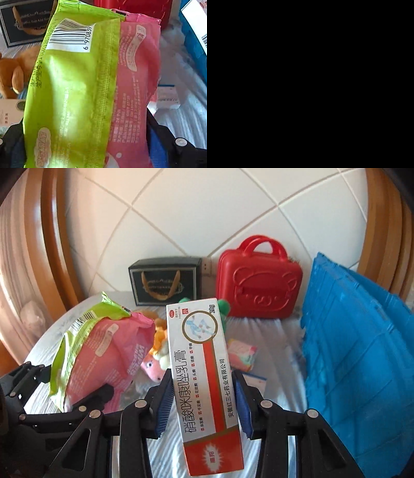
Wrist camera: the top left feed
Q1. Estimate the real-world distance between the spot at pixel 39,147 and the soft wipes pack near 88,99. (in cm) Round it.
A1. 4

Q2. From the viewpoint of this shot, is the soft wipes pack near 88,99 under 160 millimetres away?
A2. Yes

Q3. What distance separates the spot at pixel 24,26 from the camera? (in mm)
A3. 468

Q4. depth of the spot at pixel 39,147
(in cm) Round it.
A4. 8

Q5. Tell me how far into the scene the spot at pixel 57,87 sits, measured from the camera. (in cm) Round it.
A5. 8

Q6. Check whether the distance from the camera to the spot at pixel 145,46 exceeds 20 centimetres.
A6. No

